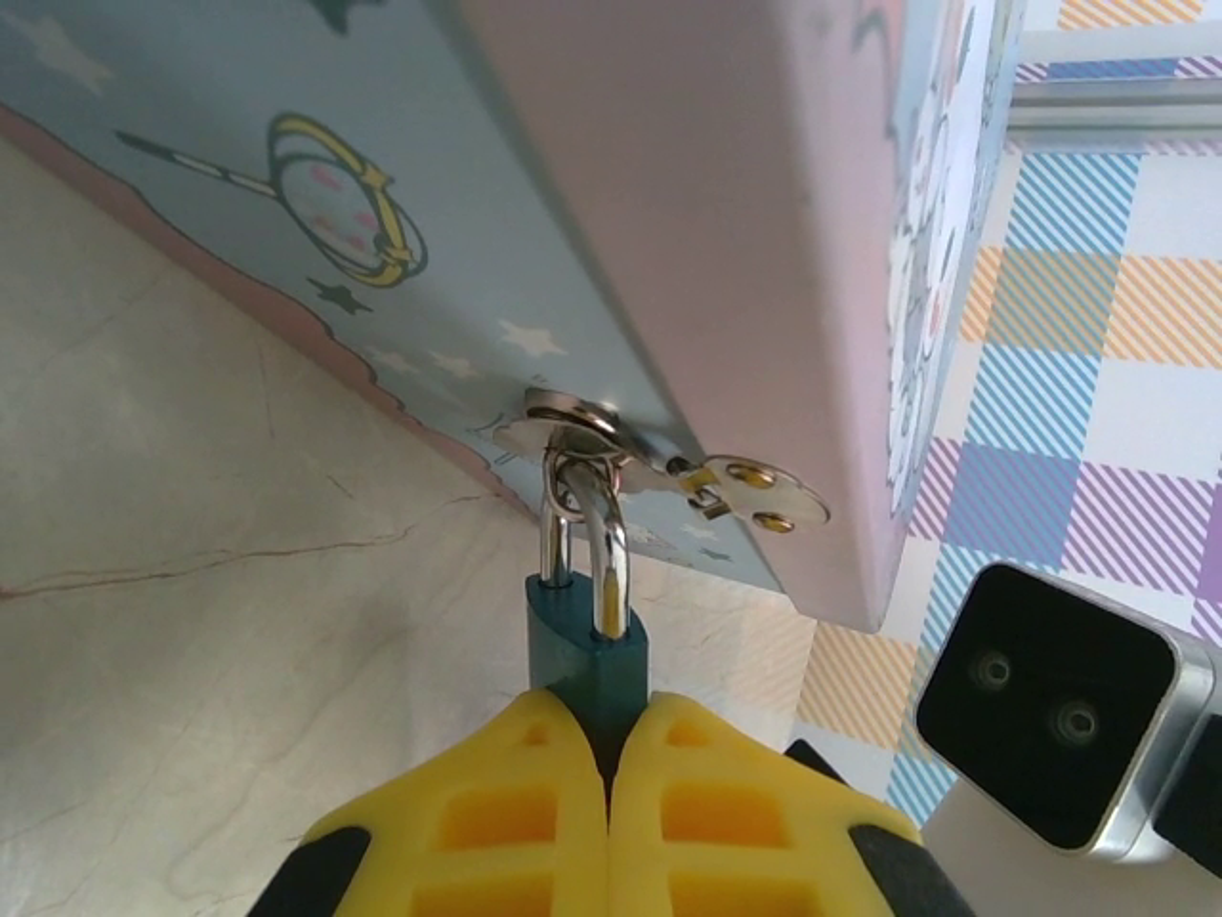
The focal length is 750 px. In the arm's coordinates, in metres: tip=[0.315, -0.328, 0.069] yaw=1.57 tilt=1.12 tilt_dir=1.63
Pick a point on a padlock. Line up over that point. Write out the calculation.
Padlock: pixel (589, 652)
Going straight down, the gripper lands at: (305, 640)
Gap right in the picture ≈ -0.004 m
Gap up in the picture ≈ 0.017 m
Picture right, in the arm's axes = (cos(yaw), sin(yaw)) = (cos(1.57), sin(1.57)) = (0.001, 1.000)
Picture up, in the arm's axes = (-sin(yaw), cos(yaw)) = (-1.000, 0.001)
Move = gap right × picture right + gap up × picture up = -0.004 × (0.001, 1.000) + 0.017 × (-1.000, 0.001) = (-0.017, -0.004) m
New position = tip + move = (0.315, -0.328) + (-0.017, -0.004) = (0.298, -0.332) m
Distance to move = √((-0.017)² + (-0.004)²) = 0.017 m
Lined up to begin with (within 0.02 m)? 0.017 < 0.02, so yes
